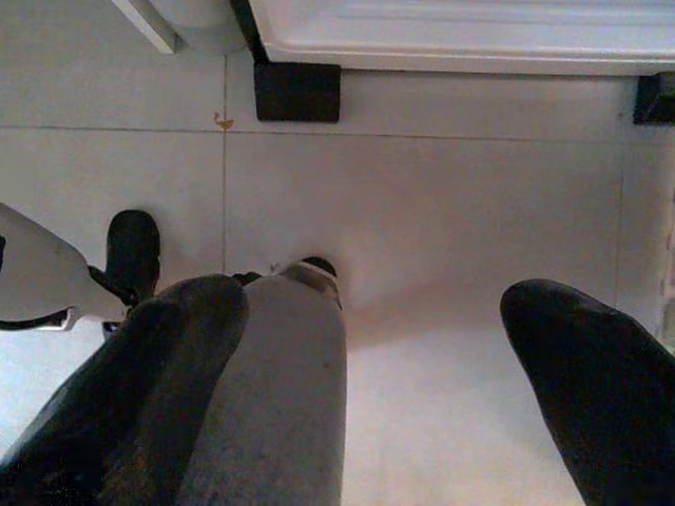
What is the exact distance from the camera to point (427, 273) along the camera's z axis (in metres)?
0.610

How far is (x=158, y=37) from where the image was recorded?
1.779 ft

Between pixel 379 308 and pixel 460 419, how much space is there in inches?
8.39

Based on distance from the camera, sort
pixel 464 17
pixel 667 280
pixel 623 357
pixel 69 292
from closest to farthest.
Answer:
1. pixel 623 357
2. pixel 69 292
3. pixel 464 17
4. pixel 667 280

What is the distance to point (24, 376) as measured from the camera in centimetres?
60.2

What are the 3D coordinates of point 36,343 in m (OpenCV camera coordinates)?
(-0.425, 0.134, 0.600)

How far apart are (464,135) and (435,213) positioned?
0.115 m

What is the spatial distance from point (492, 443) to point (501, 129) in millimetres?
469

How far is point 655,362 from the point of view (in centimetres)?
6.3

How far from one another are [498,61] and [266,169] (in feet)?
1.108

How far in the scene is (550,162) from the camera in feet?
1.966

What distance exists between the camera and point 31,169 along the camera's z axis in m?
0.577

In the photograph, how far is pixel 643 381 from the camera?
0.203ft

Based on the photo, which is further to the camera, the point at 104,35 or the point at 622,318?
the point at 104,35

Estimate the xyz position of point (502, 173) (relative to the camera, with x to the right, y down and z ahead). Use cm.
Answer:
(23.5, -10.6, 59.8)

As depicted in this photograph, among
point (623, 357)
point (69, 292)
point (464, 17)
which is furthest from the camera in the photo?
point (464, 17)

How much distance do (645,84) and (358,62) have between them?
0.399 metres

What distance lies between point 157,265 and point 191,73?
26.3 cm

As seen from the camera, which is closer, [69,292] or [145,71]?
[69,292]

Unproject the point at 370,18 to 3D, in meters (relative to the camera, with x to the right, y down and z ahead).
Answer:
(0.042, -0.278, 0.510)

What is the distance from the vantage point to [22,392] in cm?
60.3

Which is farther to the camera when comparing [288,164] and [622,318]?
[288,164]

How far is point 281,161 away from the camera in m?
0.583
